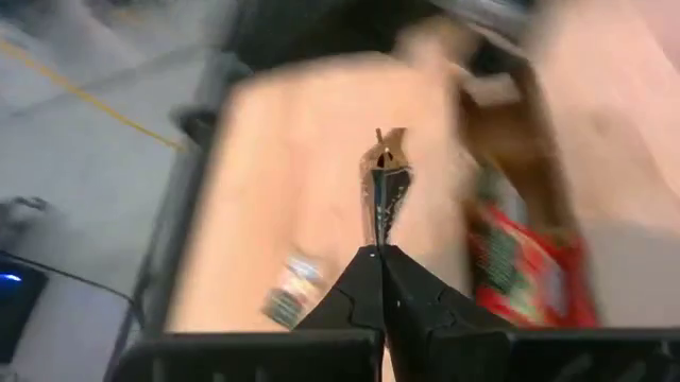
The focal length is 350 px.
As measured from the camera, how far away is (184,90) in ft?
7.892

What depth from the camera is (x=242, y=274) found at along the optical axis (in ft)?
1.270

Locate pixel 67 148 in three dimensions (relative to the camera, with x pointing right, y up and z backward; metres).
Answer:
(-2.150, 0.362, -2.658)

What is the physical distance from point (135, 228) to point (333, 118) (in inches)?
71.24

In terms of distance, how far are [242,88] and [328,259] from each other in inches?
14.24

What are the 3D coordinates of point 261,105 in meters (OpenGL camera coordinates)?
(-0.125, 0.137, -0.532)

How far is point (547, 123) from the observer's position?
0.337 metres

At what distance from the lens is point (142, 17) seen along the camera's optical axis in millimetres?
3364

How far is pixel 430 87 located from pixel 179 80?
8.439 feet

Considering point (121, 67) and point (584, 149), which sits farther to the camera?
point (121, 67)

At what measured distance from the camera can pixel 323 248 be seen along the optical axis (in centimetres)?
36.4

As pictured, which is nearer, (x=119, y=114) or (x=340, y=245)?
(x=340, y=245)

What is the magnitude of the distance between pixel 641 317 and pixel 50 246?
272.8cm

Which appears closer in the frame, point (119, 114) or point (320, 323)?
point (320, 323)

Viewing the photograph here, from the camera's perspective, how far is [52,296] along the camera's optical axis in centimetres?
183.7

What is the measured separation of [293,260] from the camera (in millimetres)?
370

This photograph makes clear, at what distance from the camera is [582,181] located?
0.298 meters
